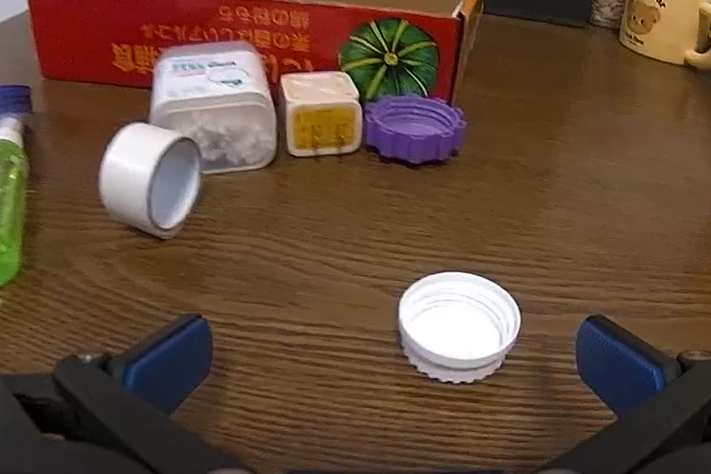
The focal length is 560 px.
Does the box at (393,19) appear to the left or to the right of the yellow bear mug in the frame?
A) left
B) right
A
Down or up in the picture: which way must the box at (393,19) go to end up at the white cap at (460,325)?
A) up
B) down
B
Is the white cap at (460,325) under 6 centimetres across?
A) Yes
B) No
A
